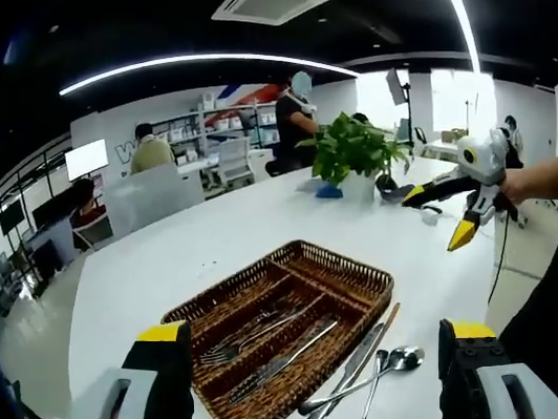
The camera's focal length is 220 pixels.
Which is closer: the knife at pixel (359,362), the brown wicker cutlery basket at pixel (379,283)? The knife is the nearer one.
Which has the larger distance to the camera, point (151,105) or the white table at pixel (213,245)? It's point (151,105).
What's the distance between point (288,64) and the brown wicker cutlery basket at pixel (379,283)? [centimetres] Looks like 560.8cm.
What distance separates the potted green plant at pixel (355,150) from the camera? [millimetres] Close to 698mm.
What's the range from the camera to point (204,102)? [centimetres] That's 443.6cm.
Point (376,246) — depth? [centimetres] It's roughly 51.8cm from the lens.
